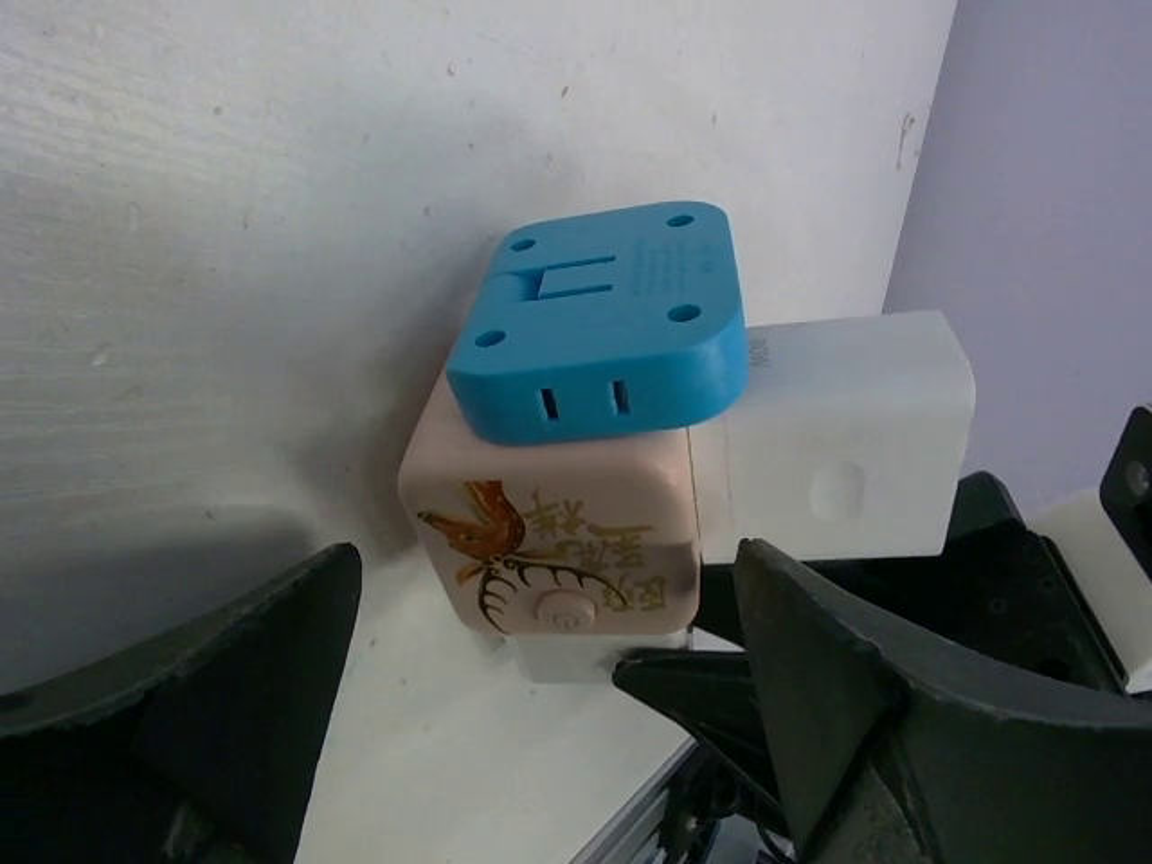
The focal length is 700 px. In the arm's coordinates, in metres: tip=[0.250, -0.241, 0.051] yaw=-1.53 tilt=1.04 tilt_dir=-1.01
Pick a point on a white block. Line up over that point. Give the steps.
White block: at (834, 459)
Going straight down, the gripper lands at: (549, 553)
Gap right in the picture: about 0.029 m
Gap up in the picture: about 0.024 m
Picture right, in the arm's axes = (cos(yaw), sin(yaw)) = (cos(-1.53), sin(-1.53)) = (0.041, -0.999)
Picture up, in the arm's axes = (-sin(yaw), cos(yaw)) = (0.999, 0.041)
Move = gap right * picture right + gap up * picture up = 0.029 * (0.041, -0.999) + 0.024 * (0.999, 0.041) = (0.025, -0.028) m
Goal = tip + move = (0.250, -0.241) + (0.025, -0.028) = (0.275, -0.269) m
Length of the move = sqrt(0.025^2 + (-0.028)^2) = 0.038 m
Lined up before the move (within 0.02 m)? 0.038 >= 0.02, so no
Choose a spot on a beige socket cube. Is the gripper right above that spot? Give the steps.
Beige socket cube: at (553, 539)
Going straight down, the gripper lands at: (549, 553)
Gap right in the picture: about -0.008 m
Gap up in the picture: about 0.010 m
Picture right, in the arm's axes = (cos(yaw), sin(yaw)) = (cos(-1.53), sin(-1.53)) = (0.041, -0.999)
Picture up, in the arm's axes = (-sin(yaw), cos(yaw)) = (0.999, 0.041)
Move = gap right * picture right + gap up * picture up = -0.008 * (0.041, -0.999) + 0.010 * (0.999, 0.041) = (0.010, 0.008) m
Goal = tip + move = (0.250, -0.241) + (0.010, 0.008) = (0.260, -0.233) m
Length of the move = sqrt(0.010^2 + 0.008^2) = 0.013 m
Lined up (within 0.02 m)? 0.013 < 0.02, so yes
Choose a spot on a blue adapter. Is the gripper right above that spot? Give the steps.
Blue adapter: at (605, 323)
Going straight down, the gripper lands at: (549, 553)
Gap right in the picture: about -0.002 m
Gap up in the picture: about 0.052 m
Picture right, in the arm's axes = (cos(yaw), sin(yaw)) = (cos(-1.53), sin(-1.53)) = (0.041, -0.999)
Picture up, in the arm's axes = (-sin(yaw), cos(yaw)) = (0.999, 0.041)
Move = gap right * picture right + gap up * picture up = -0.002 * (0.041, -0.999) + 0.052 * (0.999, 0.041) = (0.052, 0.004) m
Goal = tip + move = (0.250, -0.241) + (0.052, 0.004) = (0.302, -0.237) m
Length of the move = sqrt(0.052^2 + 0.004^2) = 0.052 m
Lined up (within 0.02 m)? 0.052 >= 0.02, so no
